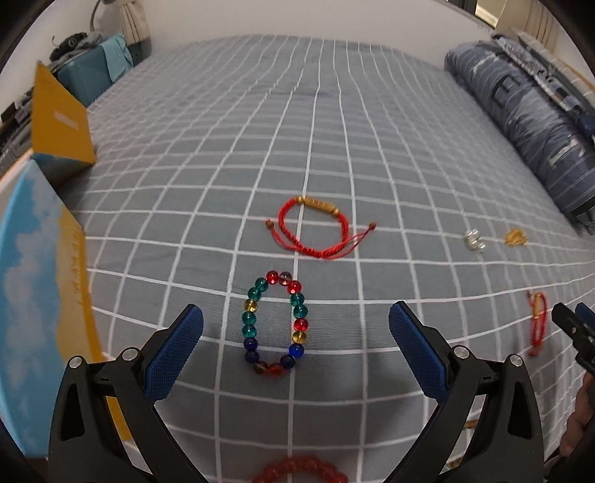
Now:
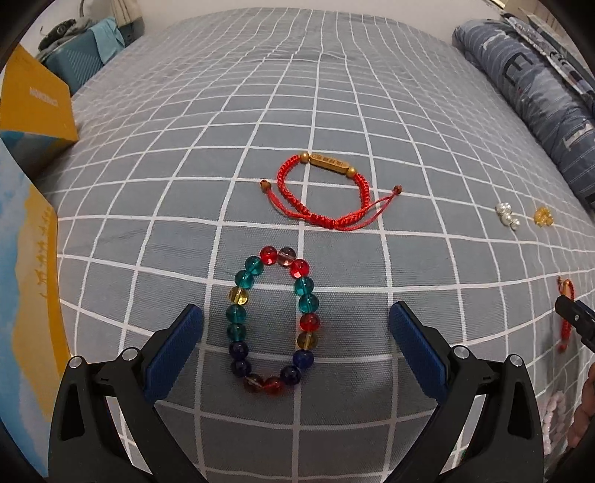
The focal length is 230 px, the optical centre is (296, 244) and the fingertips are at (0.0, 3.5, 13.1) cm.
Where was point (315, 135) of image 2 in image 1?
[308, 178]
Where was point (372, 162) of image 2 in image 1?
[353, 202]
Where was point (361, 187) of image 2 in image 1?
[343, 225]
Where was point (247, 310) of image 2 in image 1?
[256, 316]
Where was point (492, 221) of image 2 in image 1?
[457, 247]
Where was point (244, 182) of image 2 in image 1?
[252, 220]
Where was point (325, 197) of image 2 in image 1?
[315, 233]
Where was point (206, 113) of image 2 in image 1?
[218, 152]
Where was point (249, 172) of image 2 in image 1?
[256, 212]
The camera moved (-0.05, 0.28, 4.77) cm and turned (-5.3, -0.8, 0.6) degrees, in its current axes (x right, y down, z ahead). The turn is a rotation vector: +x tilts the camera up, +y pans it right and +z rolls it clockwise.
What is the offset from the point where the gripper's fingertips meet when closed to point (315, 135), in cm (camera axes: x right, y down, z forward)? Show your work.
In image 1: (308, 178)
Lens distortion: too large to triangulate
Depth ≈ 18.1 cm
Right of the camera ≈ 1.6 cm
Down from the camera ≈ -9.4 cm
Offset = (right, down, depth) - fingertips = (1.6, -9.4, 18.1) - (0.0, 3.5, 13.1) = (1.6, -12.9, 5.0) cm
Would the fingertips close on that exact spot? no
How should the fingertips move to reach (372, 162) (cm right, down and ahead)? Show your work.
In image 1: (353, 202)
Lens distortion: too large to triangulate
Depth ≈ 16.6 cm
Right of the camera ≈ 6.0 cm
Down from the camera ≈ -6.5 cm
Offset = (right, down, depth) - fingertips = (6.0, -6.5, 16.6) - (0.0, 3.5, 13.1) = (6.0, -10.0, 3.5) cm
Would the fingertips close on that exact spot? no
